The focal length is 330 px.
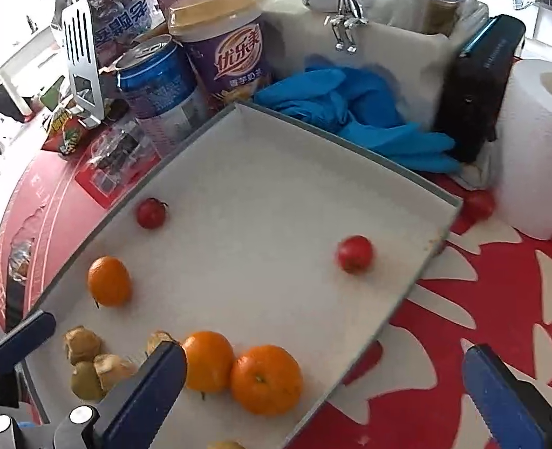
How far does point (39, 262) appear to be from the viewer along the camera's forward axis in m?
0.290

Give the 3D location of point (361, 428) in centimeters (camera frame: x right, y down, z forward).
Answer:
(4.2, 10.7, 14.7)

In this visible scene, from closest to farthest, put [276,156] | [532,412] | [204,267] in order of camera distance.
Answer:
[532,412]
[204,267]
[276,156]

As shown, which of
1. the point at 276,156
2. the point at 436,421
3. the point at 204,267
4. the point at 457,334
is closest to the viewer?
the point at 436,421

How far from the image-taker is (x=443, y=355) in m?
0.157

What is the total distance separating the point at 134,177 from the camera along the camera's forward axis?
0.311m

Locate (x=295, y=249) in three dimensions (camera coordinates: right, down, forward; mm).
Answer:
(13, 16, 217)

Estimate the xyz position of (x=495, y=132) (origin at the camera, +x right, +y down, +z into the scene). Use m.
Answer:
(0.134, -0.061, 0.170)

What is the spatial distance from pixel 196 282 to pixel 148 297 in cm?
3.9

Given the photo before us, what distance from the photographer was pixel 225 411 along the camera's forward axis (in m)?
0.167

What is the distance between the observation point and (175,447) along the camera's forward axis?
0.523 feet

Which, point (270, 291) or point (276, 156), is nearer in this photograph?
point (270, 291)

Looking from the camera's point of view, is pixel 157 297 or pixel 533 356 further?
pixel 157 297

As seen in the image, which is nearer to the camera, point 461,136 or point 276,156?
point 461,136

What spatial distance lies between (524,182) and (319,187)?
0.469 ft

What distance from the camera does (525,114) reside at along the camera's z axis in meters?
0.136

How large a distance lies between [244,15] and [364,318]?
0.230m

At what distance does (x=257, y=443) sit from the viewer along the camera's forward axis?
15.3 cm

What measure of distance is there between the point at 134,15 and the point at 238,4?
0.698ft

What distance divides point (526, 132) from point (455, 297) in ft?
0.352

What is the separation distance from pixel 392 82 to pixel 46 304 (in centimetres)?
31.4

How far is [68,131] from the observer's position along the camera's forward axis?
37.0cm

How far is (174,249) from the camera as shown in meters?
0.241
